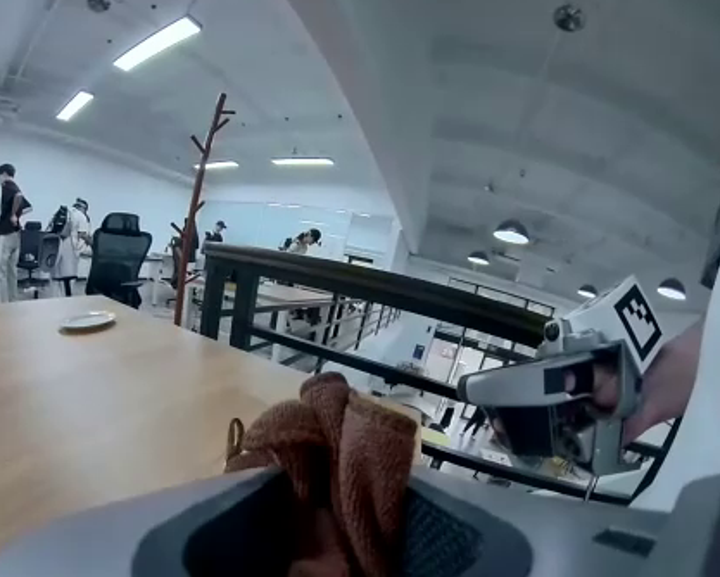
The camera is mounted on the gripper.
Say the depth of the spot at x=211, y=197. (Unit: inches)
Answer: 177.7 in.
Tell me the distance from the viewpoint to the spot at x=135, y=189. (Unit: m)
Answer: 3.377 m.
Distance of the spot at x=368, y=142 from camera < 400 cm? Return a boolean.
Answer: True
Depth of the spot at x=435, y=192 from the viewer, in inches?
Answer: 164.1 in.
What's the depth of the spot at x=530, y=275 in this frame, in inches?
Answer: 197.3 in.
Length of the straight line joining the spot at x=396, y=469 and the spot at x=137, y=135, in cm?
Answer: 527.0 cm.
